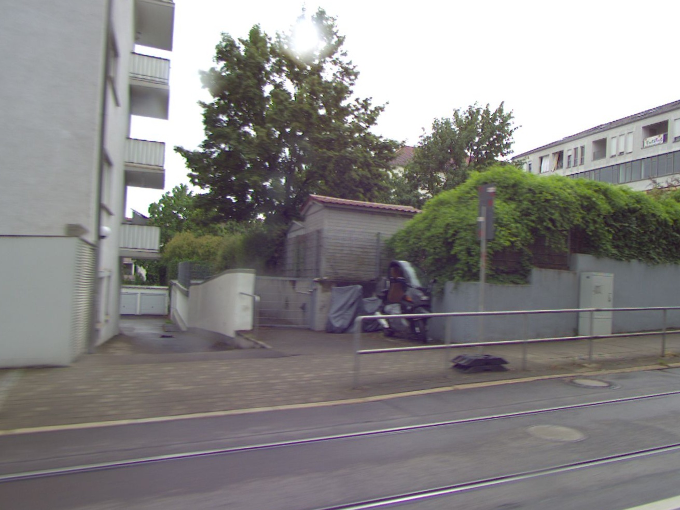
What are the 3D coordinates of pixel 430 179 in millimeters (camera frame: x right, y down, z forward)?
(6834, -5463, 38576)

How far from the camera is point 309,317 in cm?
1344

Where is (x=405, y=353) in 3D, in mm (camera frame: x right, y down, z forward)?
(1138, 1635, 8796)

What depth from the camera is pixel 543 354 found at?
9038 millimetres

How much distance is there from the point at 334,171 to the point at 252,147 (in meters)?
3.72

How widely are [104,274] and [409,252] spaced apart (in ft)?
28.6

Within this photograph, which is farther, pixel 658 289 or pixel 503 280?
pixel 658 289

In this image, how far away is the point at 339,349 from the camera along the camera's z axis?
8.84 meters

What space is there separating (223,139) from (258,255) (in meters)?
4.86

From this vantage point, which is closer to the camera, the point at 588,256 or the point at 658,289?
the point at 588,256

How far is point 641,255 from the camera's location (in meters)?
13.2

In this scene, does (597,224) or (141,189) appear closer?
(597,224)

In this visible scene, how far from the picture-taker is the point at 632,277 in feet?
42.8

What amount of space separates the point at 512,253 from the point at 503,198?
1.20m

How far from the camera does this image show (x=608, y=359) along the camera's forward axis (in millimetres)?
8610

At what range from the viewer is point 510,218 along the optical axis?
11.1 m

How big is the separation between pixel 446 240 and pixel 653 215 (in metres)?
6.07

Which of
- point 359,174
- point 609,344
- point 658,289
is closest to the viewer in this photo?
point 609,344

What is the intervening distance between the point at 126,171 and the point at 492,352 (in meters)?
15.9

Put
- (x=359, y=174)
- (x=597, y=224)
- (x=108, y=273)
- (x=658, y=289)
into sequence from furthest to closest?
(x=359, y=174), (x=108, y=273), (x=658, y=289), (x=597, y=224)

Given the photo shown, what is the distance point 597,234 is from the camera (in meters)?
12.4

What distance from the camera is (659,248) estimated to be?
45.0ft

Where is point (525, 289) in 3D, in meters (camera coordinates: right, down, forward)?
(4.12, 0.73, 11.30)
